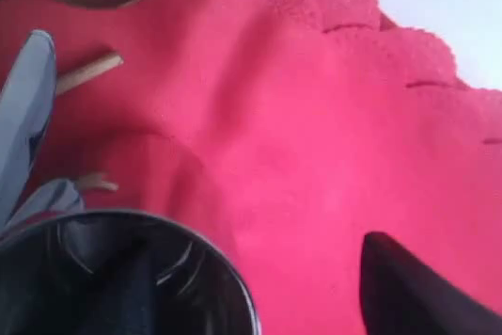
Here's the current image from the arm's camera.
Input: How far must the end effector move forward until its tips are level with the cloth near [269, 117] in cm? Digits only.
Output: 6.4
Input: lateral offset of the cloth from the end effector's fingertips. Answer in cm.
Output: 0.6 right
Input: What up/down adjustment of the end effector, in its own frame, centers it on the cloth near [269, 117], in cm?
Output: 2.2 up
